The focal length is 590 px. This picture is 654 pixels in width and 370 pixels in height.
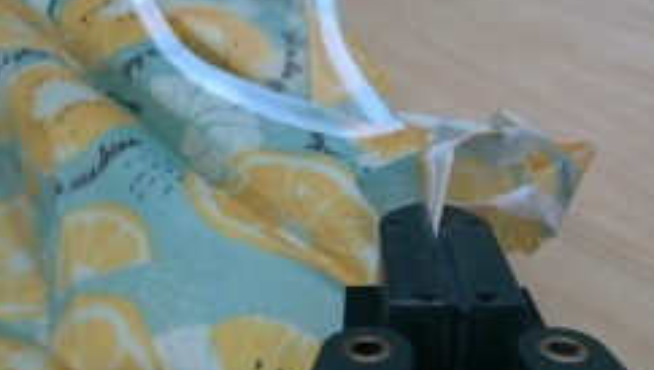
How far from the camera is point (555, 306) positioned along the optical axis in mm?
234

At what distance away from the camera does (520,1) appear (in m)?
0.471

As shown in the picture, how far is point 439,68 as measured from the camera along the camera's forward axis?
1.290 ft

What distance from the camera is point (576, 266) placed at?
9.86 inches

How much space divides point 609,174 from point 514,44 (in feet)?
0.494

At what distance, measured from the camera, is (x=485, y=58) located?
1.314 ft

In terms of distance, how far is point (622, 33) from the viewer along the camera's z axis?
0.418m

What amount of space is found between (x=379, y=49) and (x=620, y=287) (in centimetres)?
24.3

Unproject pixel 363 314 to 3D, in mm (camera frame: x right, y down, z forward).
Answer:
(6, 20, 91)

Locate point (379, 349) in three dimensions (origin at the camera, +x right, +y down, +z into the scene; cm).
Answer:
(0.7, 2.0, 7.1)

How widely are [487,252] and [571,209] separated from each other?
8.21 inches

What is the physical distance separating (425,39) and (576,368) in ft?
1.270

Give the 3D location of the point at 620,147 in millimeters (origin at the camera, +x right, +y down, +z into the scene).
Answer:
(163, -21, 315)

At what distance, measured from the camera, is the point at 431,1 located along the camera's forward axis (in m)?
0.479

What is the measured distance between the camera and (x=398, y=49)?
416 mm

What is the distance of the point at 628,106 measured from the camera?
0.345 m
